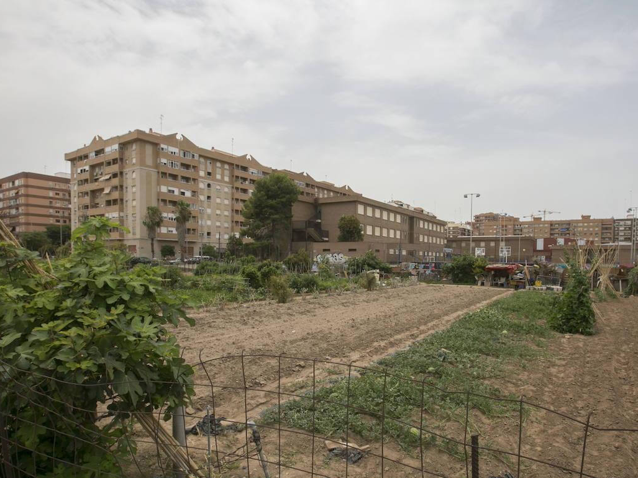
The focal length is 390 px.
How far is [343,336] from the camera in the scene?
31.0 ft

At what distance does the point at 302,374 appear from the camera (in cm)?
644

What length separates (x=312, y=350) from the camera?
26.2ft

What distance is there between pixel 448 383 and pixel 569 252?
10464 millimetres

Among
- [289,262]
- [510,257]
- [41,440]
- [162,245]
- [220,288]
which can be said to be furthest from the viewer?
[510,257]

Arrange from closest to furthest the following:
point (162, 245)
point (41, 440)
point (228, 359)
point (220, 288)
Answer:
point (41, 440) → point (228, 359) → point (220, 288) → point (162, 245)

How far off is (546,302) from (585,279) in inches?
208

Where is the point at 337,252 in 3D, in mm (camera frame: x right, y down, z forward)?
(2397, 1771, 51719)

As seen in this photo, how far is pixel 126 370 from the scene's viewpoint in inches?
101

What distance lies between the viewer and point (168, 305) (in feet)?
9.41

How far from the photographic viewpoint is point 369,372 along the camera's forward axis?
6020mm

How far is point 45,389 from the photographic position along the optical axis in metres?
2.62

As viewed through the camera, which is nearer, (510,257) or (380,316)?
(380,316)

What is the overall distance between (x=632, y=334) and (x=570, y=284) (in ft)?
6.28

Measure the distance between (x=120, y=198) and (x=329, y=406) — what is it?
6040 centimetres

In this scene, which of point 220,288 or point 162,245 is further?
point 162,245

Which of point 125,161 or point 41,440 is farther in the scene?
point 125,161

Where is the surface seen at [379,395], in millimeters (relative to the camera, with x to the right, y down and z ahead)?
(783, 2025, 5074)

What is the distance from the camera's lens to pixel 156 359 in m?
2.72

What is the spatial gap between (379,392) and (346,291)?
16.2 m

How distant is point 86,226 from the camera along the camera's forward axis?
296 centimetres

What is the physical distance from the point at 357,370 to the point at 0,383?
493 cm

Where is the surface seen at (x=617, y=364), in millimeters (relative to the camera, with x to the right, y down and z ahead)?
(5682, 2392, 7374)
